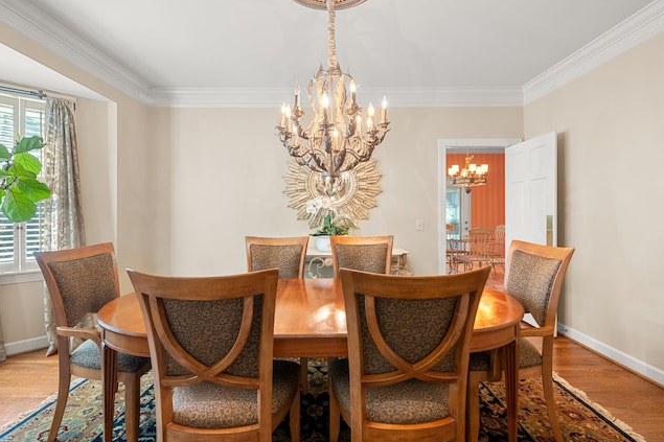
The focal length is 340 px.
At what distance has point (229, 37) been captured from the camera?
269 cm

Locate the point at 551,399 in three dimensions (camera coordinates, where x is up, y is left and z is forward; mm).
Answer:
(-906, -1113, 1734)

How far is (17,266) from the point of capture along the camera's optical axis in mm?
2962

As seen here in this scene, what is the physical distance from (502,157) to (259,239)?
7202 mm

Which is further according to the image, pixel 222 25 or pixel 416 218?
pixel 416 218

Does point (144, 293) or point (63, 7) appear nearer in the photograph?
point (144, 293)

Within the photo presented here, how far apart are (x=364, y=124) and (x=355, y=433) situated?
3.19m

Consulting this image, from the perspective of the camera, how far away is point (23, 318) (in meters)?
2.94

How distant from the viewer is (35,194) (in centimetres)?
239

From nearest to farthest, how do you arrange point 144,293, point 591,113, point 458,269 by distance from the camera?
point 144,293 < point 591,113 < point 458,269

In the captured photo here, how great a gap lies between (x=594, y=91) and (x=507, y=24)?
113cm

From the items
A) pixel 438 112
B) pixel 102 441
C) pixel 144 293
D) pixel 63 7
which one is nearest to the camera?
pixel 144 293

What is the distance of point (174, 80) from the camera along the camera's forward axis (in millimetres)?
3615

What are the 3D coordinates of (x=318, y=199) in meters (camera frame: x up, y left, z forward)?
(0.23, 0.14, 3.60)

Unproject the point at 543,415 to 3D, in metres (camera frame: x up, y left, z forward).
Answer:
(-1.15, -1.25, 2.03)

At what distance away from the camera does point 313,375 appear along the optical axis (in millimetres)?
2541

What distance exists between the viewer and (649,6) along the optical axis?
235 cm

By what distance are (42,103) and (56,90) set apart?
0.18 meters

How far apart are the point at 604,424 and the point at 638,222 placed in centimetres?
151

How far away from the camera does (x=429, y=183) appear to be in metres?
3.93

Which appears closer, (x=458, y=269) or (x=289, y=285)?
(x=289, y=285)

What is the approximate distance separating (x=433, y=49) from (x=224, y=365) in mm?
2909

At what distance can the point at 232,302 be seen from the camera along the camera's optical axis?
1168mm
